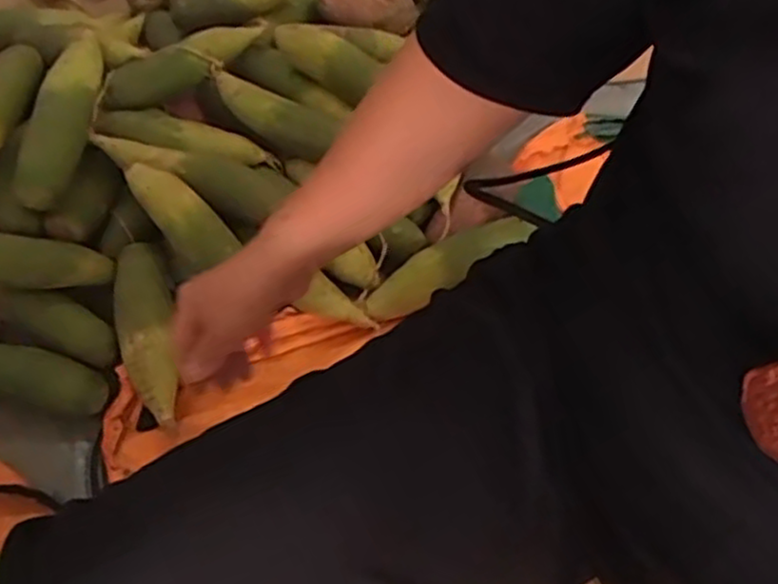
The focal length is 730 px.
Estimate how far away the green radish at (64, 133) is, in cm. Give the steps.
Edge pixels: (91, 34), (30, 209)
Physical size ≈ 20.4 cm
Apparent size = √((91 - 30)² + (209 - 34)²) = 185 px
Depth = focal length · physical size / apparent size = 730 · 20.4 / 185 = 80.5 cm
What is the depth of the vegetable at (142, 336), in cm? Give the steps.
Edge pixels: (146, 243), (159, 424)
Physical size ≈ 18.8 cm
Apparent size = √((159 - 146)² + (424 - 243)²) = 181 px
Depth = focal length · physical size / apparent size = 730 · 18.8 / 181 = 75.8 cm
